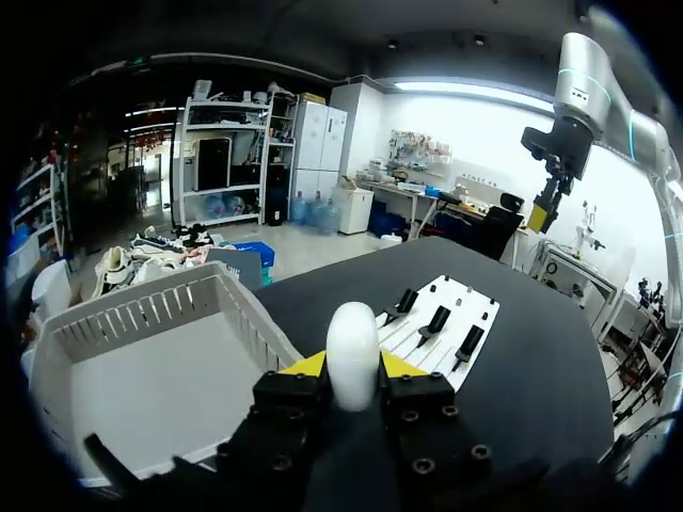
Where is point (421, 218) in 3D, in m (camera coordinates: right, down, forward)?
(0.958, -0.759, 3.239)

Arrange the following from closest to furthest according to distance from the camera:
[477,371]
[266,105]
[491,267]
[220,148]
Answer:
[477,371], [491,267], [220,148], [266,105]

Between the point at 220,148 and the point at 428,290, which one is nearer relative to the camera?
the point at 428,290

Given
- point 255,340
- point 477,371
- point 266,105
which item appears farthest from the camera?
point 266,105

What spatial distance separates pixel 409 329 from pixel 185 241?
1.140m

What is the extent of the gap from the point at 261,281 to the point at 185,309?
1.273ft

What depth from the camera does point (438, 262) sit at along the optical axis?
0.607 meters

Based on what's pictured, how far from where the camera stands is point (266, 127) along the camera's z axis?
2.407 meters

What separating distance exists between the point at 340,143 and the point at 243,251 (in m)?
3.214

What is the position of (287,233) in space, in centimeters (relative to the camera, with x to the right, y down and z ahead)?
(-91.2, -46.6, 283.5)

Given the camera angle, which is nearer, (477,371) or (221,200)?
(477,371)

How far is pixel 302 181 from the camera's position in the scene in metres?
3.101

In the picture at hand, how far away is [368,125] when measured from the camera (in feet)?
10.996

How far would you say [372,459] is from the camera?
0.151 metres

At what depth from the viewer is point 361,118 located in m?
3.180

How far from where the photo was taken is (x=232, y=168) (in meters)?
2.491

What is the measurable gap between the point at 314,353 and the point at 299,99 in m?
3.549

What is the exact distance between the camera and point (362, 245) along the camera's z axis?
9.119 ft

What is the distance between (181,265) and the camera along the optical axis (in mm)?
600

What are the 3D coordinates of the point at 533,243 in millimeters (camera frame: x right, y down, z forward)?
(2379, -337, 2355)

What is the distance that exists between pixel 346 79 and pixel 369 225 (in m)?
2.742

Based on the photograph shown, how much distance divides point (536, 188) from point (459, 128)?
1413 mm

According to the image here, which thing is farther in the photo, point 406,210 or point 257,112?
point 406,210
